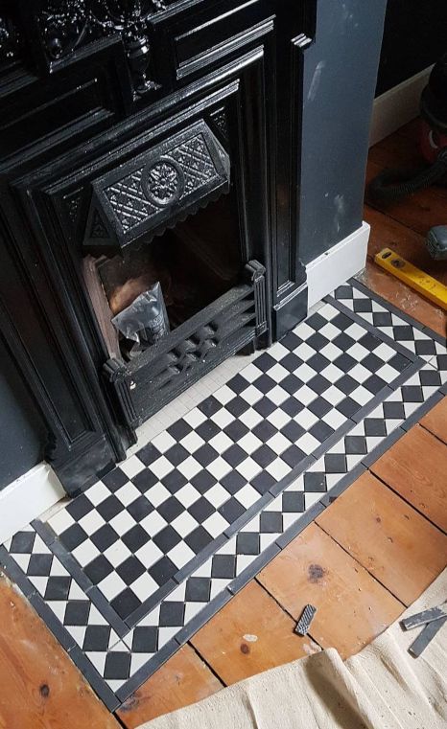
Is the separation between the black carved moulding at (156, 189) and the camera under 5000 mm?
yes
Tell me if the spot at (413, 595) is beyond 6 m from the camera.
no
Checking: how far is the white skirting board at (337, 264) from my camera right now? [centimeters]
289.3 cm
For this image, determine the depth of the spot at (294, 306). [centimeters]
282.0 cm
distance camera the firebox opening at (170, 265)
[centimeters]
275.1 cm
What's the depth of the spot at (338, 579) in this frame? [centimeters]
246.7 cm
